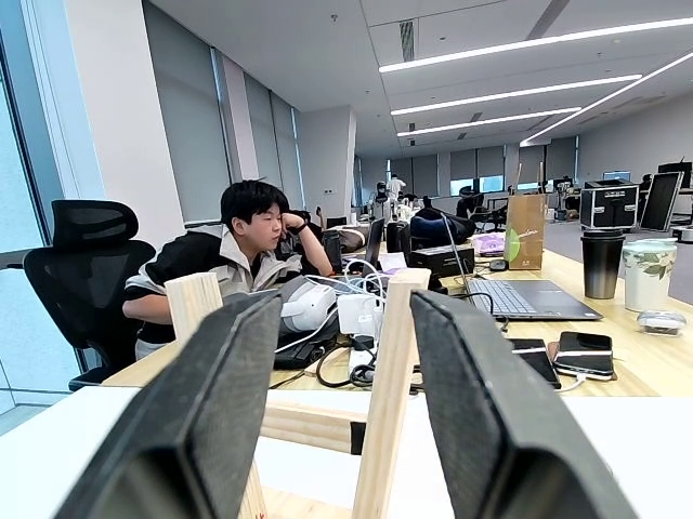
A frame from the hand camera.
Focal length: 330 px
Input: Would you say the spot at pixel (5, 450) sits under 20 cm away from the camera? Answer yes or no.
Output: No
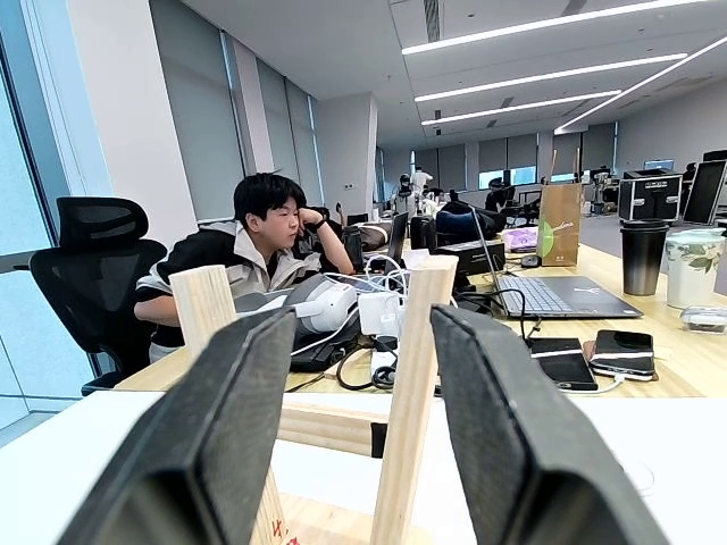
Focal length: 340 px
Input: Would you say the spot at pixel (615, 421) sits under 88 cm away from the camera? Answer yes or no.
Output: Yes
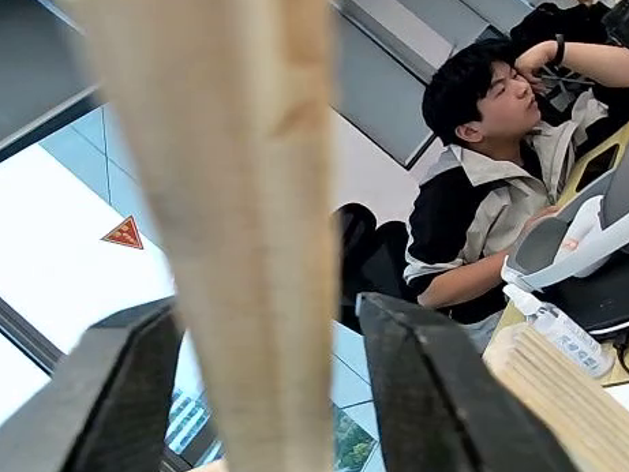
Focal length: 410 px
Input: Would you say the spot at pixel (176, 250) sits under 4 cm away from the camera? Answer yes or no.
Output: No
